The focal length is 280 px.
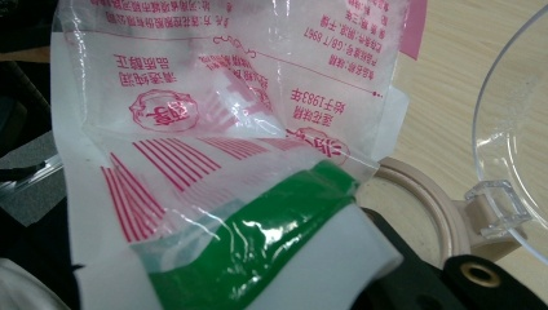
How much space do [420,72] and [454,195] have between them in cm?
14.0

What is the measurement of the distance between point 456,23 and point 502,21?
0.044 m

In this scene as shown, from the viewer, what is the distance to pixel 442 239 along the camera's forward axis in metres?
0.117

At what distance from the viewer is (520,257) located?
0.183m

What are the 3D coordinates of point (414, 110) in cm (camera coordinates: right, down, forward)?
(13.3, -4.2, 26.5)

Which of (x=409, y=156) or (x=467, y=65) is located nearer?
(x=409, y=156)

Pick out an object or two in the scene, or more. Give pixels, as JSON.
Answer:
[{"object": "green strip", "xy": [259, 238]}]

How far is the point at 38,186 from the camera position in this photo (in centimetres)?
119.2

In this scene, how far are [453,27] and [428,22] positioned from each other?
1.08 inches

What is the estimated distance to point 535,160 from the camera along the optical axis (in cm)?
21.6

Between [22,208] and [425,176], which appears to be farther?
[22,208]

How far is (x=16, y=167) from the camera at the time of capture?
1239 mm

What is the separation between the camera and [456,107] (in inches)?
10.15

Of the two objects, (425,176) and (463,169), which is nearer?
(425,176)

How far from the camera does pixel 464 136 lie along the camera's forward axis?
0.786ft

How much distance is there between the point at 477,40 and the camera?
0.302 metres

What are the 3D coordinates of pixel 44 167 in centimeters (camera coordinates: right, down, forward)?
(-102.4, 5.6, 124.6)

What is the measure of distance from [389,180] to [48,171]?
1.520 m
